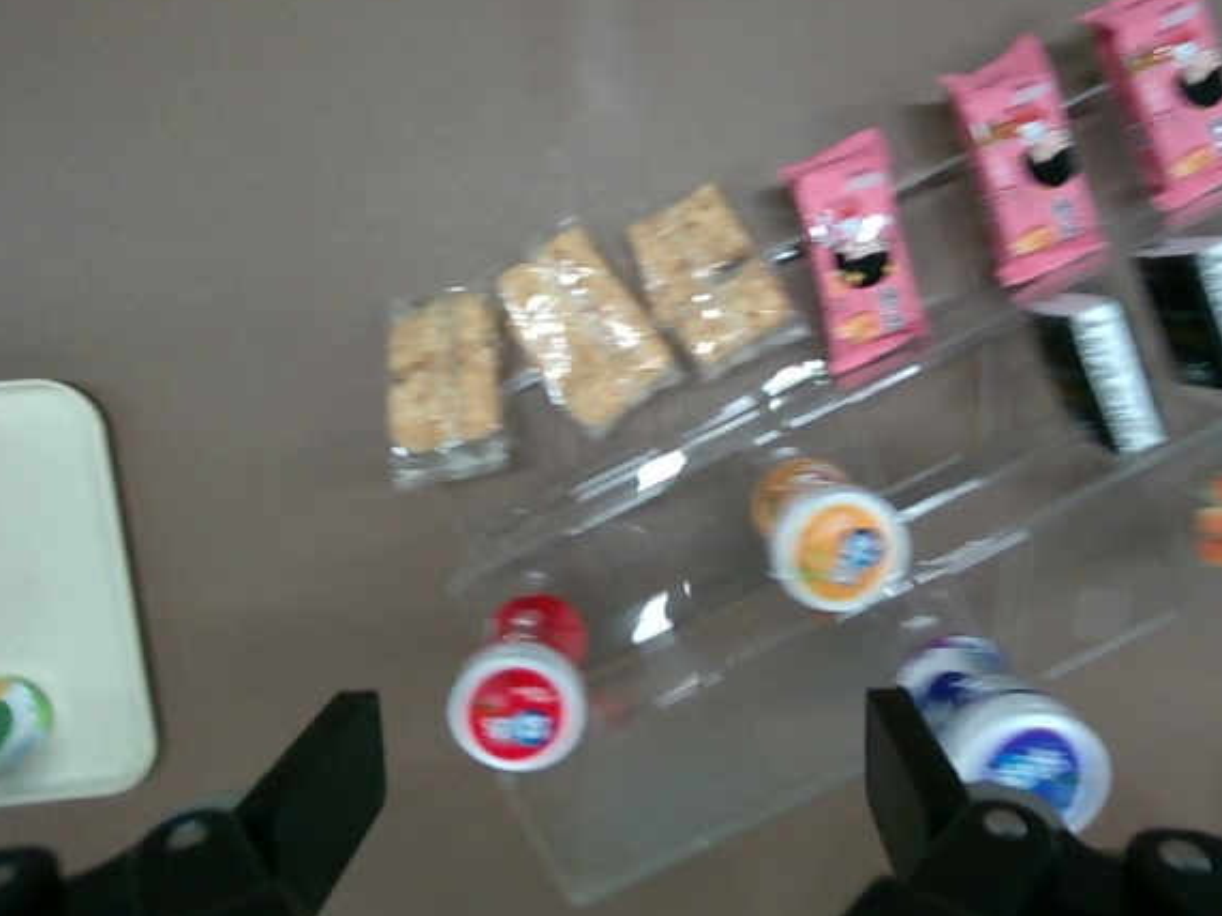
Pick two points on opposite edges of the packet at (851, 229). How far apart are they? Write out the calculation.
True size ≈ 11.6 cm
Edge pixels: (831, 149), (883, 355)
Size in pixels = √((883 - 831)² + (355 - 149)²) = 212 px
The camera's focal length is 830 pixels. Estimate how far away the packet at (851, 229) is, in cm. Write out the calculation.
Depth = focal length × true size / size in pixels = 830 × 11.6 / 212 = 45.4 cm
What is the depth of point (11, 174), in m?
0.479
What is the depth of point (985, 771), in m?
0.308
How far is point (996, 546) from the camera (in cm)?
53.2
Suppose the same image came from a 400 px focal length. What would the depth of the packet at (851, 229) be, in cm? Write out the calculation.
Depth = focal length × true size / size in pixels = 400 × 11.6 / 212 = 21.9 cm
